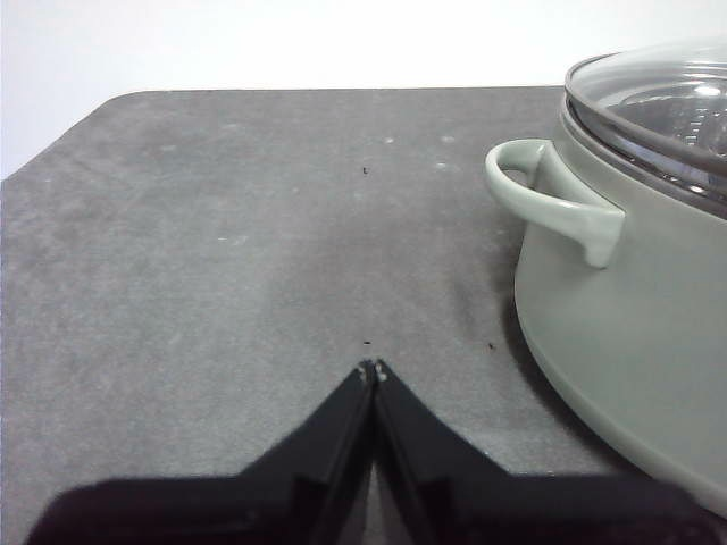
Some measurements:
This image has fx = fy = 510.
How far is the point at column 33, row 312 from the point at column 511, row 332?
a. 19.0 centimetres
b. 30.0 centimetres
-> b.
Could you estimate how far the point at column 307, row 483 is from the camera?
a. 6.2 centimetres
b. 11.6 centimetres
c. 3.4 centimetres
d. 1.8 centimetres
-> a.
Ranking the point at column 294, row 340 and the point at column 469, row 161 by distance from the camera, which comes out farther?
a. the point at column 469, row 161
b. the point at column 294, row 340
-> a.
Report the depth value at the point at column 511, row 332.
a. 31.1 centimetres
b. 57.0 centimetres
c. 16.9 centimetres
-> a.
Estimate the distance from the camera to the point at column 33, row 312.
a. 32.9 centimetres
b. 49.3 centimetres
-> a.
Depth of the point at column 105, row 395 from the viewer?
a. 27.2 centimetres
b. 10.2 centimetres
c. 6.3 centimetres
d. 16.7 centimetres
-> a.
